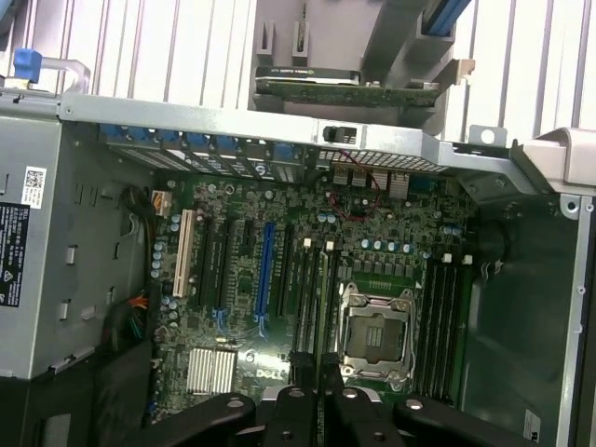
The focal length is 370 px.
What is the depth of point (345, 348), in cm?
36.3
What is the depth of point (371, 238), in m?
0.37
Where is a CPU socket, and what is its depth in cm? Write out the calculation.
Position in the image: (375, 325)
Edge pixels: (372, 378), (381, 297)
Span in the image = √((381 - 372)² + (378 - 297)²) = 81 px
Real span ≈ 8.1 cm
Depth = focal length · real span / span in the image = 370 · 8.1 / 81 = 37.0 cm
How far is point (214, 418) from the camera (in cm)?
9.1
